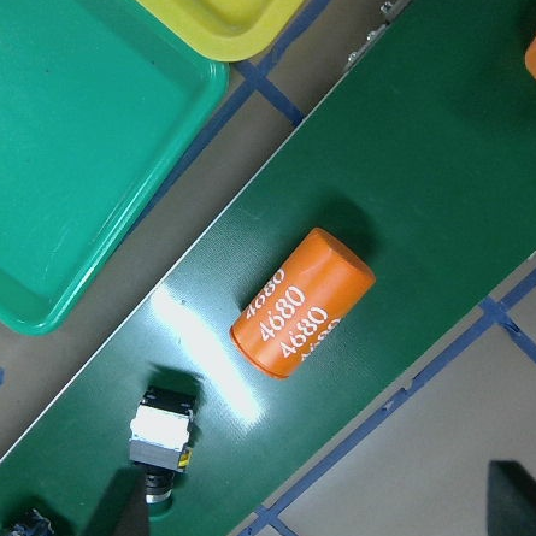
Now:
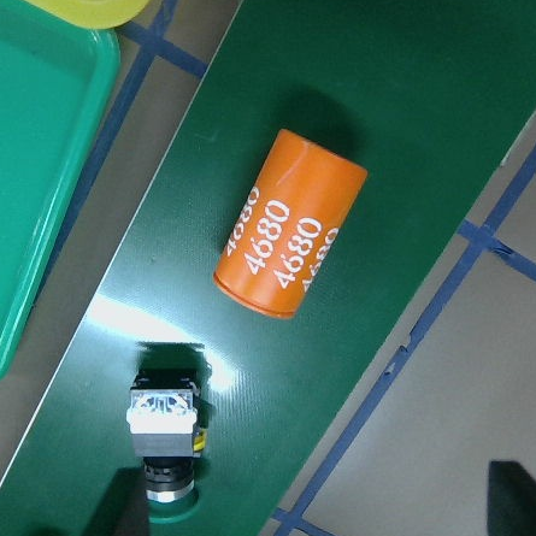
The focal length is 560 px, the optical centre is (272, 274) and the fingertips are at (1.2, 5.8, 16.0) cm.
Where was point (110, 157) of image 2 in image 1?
[194, 165]
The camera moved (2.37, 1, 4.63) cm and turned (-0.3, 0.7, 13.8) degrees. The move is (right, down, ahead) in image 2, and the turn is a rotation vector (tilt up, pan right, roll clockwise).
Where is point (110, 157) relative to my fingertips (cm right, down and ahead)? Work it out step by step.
Match in image 1: (194, 165)
Lens distortion: small
With the camera's turn undone = (194, 165) rotated by (0.3, -0.7, -13.8) degrees = (163, 184)
Shift in x = 163 - 110 = 53 px
Pixels from centre = 163 - 272 = -109 px
Depth = (focal length · move right - pixels from centre · move ahead) / shift = (560 · 2.37 - (-109) · 4.63) / 53 = (1327.2 - (-504.67)) / 53 = 1831.87 / 53 = 34.6 cm
Right of the camera = (x - centre x) · depth / focal length = (110 - 272) · 34.6 / 560 = -10.0 cm
Down from the camera = (y - centre y) · depth / focal length = (157 - 274) · 34.6 / 560 = -7.2 cm
Offset = (right, down, depth) - fingertips = (-10.0, -7.2, 34.6) - (1.2, 5.8, 16.0) = (-11.2, -13.0, 18.6) cm
Is that point where the fingertips would close? no
